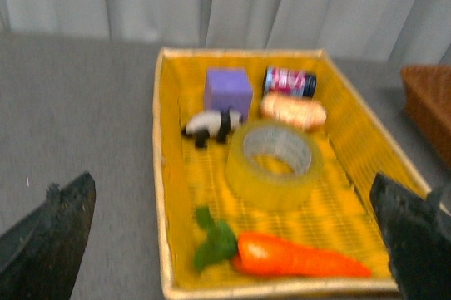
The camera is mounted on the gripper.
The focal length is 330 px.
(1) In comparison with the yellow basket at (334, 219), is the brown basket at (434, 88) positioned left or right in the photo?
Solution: right
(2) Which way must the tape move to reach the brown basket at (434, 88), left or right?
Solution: right
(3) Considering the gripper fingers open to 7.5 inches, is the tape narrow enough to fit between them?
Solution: yes
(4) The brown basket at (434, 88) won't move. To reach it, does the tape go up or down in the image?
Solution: up
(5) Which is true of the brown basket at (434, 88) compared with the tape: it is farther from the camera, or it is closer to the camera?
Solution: farther
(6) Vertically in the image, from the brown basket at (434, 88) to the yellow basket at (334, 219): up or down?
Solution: down
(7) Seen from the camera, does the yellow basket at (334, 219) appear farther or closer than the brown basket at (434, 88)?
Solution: closer
